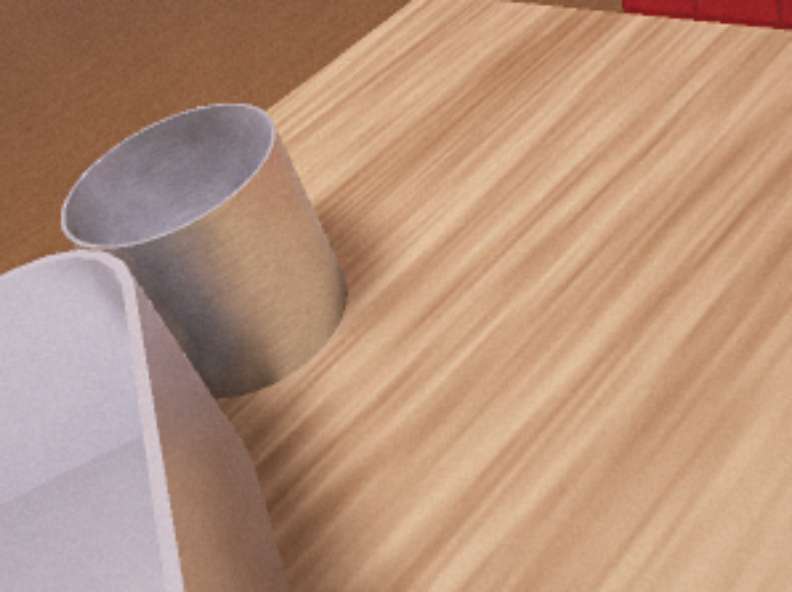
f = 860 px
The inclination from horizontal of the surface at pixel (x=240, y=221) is 90°.
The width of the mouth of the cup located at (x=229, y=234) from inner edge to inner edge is 6.9 cm.
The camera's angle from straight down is 49°.
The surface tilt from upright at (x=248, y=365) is 0°.
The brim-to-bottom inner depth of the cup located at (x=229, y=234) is 6.3 cm.
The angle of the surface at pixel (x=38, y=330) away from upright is 0°.
